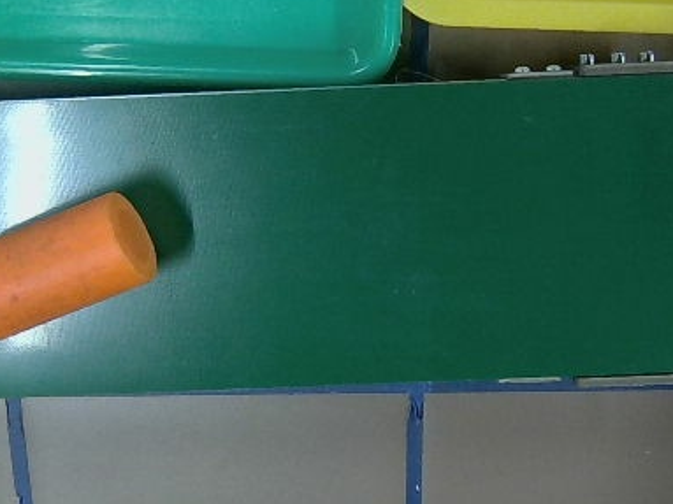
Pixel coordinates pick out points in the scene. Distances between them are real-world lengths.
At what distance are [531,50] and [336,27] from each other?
0.352ft

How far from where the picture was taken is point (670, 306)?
399 millimetres

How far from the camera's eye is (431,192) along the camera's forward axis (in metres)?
0.395

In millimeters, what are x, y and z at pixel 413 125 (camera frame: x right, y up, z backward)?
(37, 60, -389)

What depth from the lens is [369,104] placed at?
0.388m

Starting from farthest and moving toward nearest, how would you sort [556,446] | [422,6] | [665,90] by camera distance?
[556,446], [422,6], [665,90]

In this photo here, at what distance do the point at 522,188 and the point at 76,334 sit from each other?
0.766 ft

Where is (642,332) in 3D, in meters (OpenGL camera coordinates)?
(0.153, -0.040, -0.402)

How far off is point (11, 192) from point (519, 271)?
25.0cm

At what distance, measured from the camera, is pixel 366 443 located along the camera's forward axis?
49.8cm

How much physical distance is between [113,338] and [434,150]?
0.186 metres

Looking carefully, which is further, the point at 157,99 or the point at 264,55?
the point at 264,55

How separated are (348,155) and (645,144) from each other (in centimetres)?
14.2

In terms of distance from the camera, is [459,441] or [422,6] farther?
[459,441]

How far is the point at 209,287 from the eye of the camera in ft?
1.344

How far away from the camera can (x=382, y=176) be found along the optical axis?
1.295ft

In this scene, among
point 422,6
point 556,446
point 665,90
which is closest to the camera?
point 665,90

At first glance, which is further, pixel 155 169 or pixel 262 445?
pixel 262 445

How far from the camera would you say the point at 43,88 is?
1.495ft

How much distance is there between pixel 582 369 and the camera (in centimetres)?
40.7

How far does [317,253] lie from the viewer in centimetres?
40.3

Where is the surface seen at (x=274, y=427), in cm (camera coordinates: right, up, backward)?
(-3.7, -10.7, -49.9)

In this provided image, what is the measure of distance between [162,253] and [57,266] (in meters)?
0.052
